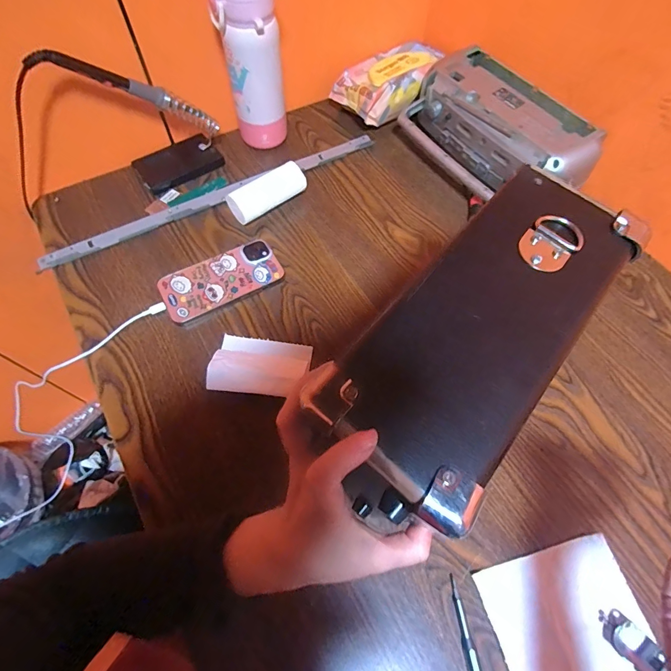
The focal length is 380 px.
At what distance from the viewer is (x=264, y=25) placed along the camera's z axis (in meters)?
0.436

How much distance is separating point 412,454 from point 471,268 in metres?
0.117

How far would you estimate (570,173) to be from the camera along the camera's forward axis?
486 millimetres

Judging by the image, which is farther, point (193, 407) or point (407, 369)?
point (193, 407)

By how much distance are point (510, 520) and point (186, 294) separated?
425 mm

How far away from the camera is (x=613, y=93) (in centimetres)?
46.6

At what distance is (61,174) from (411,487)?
610 millimetres

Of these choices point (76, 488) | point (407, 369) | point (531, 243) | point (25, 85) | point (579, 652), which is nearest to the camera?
point (407, 369)

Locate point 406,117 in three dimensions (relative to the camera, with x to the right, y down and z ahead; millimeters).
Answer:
(105, -324, 558)

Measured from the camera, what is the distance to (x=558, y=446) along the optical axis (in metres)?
0.398

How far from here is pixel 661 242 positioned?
49.7cm

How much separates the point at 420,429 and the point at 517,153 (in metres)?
0.462

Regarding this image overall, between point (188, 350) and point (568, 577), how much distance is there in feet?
1.441

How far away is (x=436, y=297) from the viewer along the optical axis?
0.217m

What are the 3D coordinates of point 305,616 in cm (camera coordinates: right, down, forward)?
(-2.5, 23.9, 32.0)

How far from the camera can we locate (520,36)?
532 mm

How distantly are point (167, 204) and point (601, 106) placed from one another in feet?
1.915

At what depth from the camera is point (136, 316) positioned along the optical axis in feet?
1.445

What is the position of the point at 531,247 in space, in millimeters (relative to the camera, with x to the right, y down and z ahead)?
(123, -55, 235)

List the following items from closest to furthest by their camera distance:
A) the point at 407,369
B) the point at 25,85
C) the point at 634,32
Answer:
the point at 407,369, the point at 25,85, the point at 634,32

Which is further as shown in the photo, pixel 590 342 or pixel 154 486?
pixel 590 342

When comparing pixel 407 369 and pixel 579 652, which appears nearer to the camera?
pixel 407 369

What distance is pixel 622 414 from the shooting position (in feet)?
1.362
